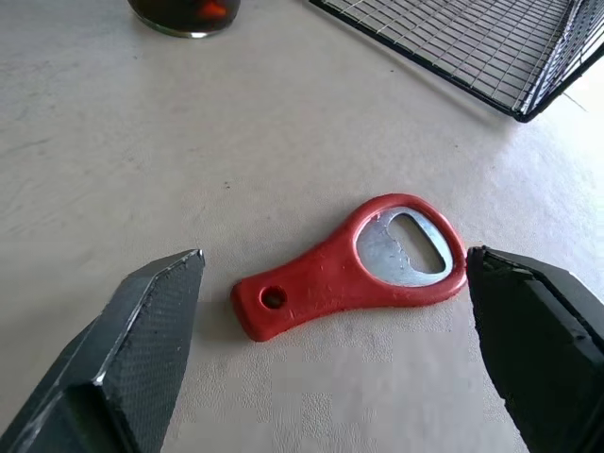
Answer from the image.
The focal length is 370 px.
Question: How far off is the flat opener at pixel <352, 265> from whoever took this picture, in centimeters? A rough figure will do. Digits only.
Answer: 13

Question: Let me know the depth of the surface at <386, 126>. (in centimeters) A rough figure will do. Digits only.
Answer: 18

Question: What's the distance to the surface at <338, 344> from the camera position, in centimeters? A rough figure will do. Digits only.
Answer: 12

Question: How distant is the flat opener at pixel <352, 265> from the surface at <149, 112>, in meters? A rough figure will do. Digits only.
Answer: 0.10

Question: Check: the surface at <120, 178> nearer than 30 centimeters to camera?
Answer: yes

